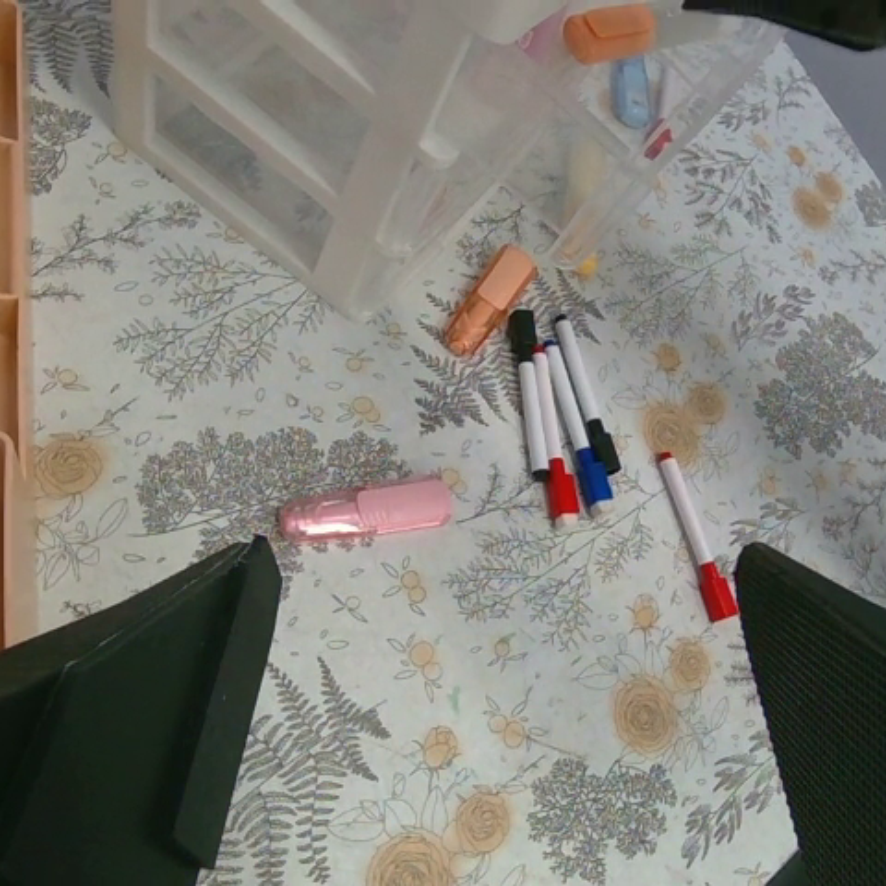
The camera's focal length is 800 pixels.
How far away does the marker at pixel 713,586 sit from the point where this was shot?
Estimated at 0.463 metres.

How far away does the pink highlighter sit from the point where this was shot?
Estimated at 0.398 metres.

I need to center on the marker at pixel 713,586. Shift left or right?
My answer: right.

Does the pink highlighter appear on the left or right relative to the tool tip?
It's left for the pink highlighter.

